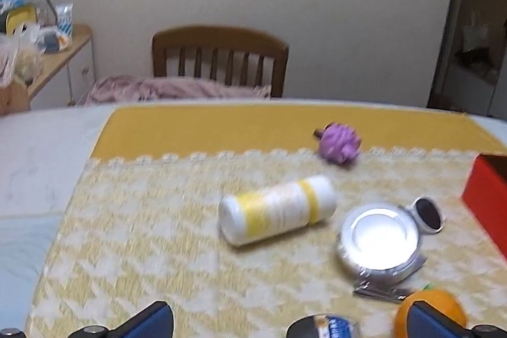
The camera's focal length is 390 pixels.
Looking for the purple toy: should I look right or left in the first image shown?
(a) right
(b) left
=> a
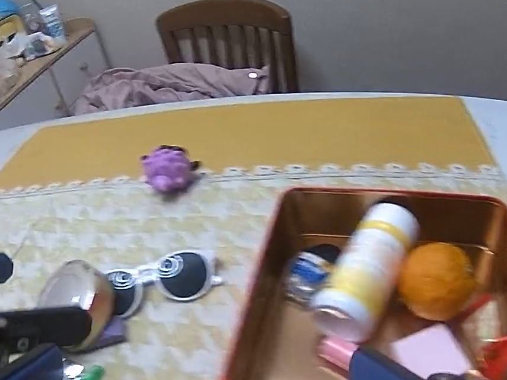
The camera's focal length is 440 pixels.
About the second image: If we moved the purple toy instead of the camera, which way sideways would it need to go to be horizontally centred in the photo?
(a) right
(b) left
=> a
